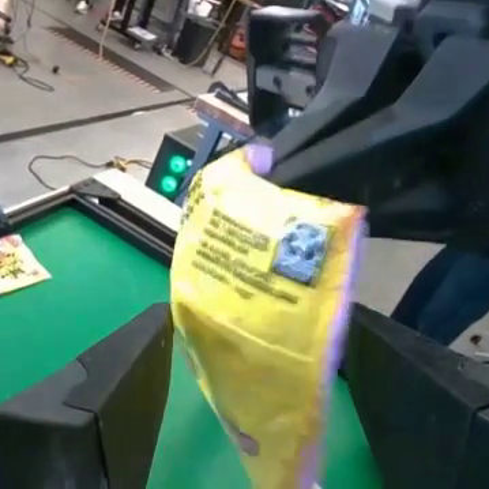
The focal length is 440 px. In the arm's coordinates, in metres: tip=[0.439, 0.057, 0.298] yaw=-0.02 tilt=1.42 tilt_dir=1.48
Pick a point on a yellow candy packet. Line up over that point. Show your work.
Yellow candy packet: pixel (266, 285)
Where the gripper would land: (261, 324)
Gap right in the image ≈ -0.008 m
Gap up in the image ≈ -0.009 m (measured in the arm's xy plane; from this camera angle, the point appears above the landing spot)
Image right, in the arm's axes = (cos(yaw), sin(yaw)) = (cos(-0.02), sin(-0.02)) = (1.000, -0.020)
Image up, in the arm's axes = (-sin(yaw), cos(yaw)) = (0.020, 1.000)
Move = gap right · image right + gap up · image up = -0.008 · (1.000, -0.020) + (-0.009) · (0.020, 1.000) = (-0.008, -0.009) m
Target = tip + move = (0.439, 0.057) + (-0.008, -0.009) = (0.431, 0.048) m
Length of the move = √((-0.008)² + (-0.009)²) = 0.012 m
Already lined up (within 0.02 m)? 0.012 < 0.02, so yes
